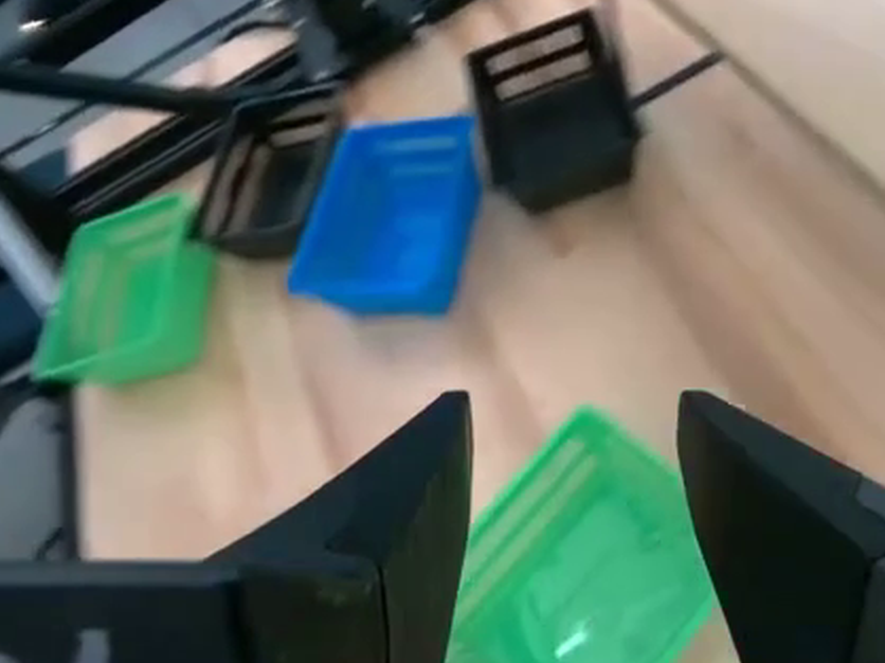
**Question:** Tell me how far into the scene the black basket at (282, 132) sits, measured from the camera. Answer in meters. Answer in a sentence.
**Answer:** The black basket at (282, 132) sits 0.660 m from the camera.

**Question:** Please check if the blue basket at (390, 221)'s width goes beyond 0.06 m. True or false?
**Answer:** True

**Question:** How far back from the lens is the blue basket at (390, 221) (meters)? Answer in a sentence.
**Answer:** Measured from the camera, the blue basket at (390, 221) is 0.567 m away.

